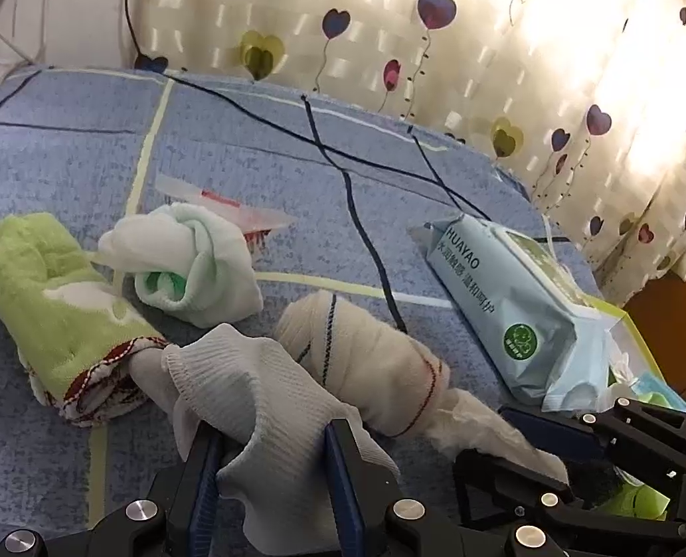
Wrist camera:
<question>Tell me the distance from the viewpoint to pixel x=208, y=358.</question>
<answer>10.5 cm.</answer>
<question>Checking: how far is pixel x=174, y=58 from pixel x=154, y=448?</question>
<answer>49.4 cm.</answer>
<question>How far does the camera sit from pixel x=546, y=511?</question>
<answer>11.7 cm.</answer>
<question>Depth of pixel x=154, y=448 from the viewer?</question>
<answer>13.6 cm.</answer>
<question>distance camera pixel x=161, y=120</question>
<answer>33.1 cm.</answer>
<question>Camera-wise, pixel x=70, y=238 or pixel x=263, y=50, which is closer?</question>
<answer>Pixel x=70, y=238.</answer>
<question>In this picture, how far from the camera is pixel x=174, y=58?</question>
<answer>44.7 cm.</answer>
